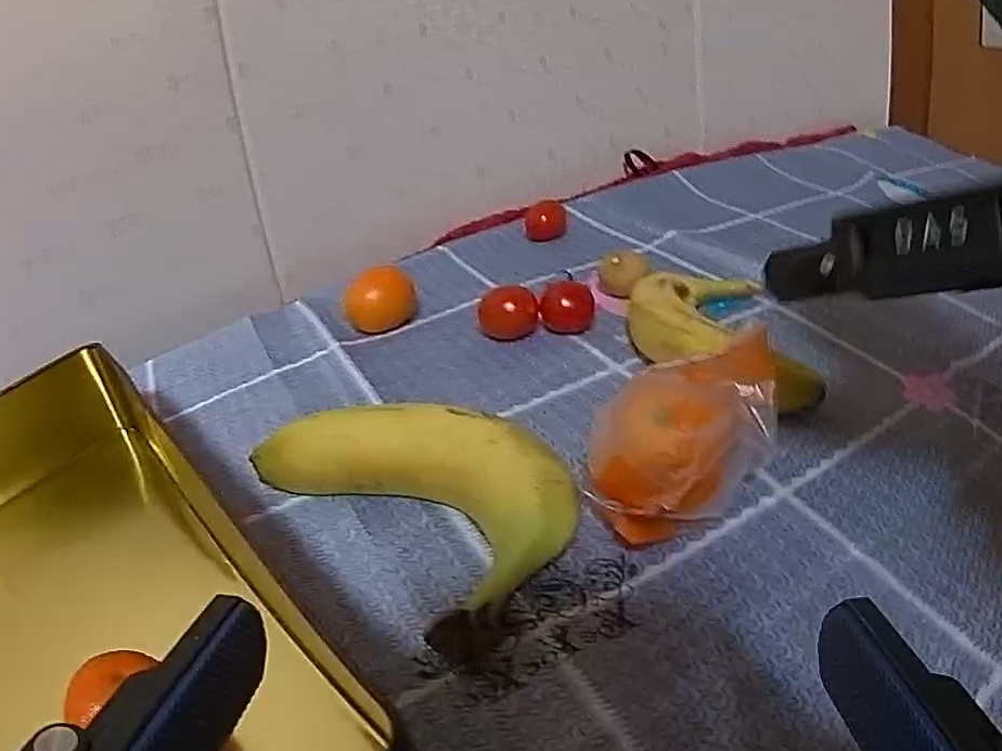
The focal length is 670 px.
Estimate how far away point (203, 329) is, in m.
0.42
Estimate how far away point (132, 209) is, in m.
0.35
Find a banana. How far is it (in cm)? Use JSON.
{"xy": [458, 457], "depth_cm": 22.6}
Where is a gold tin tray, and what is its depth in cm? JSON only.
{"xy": [48, 530], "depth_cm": 23.9}
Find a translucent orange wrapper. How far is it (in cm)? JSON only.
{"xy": [681, 437], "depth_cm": 19.7}
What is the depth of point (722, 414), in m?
0.20
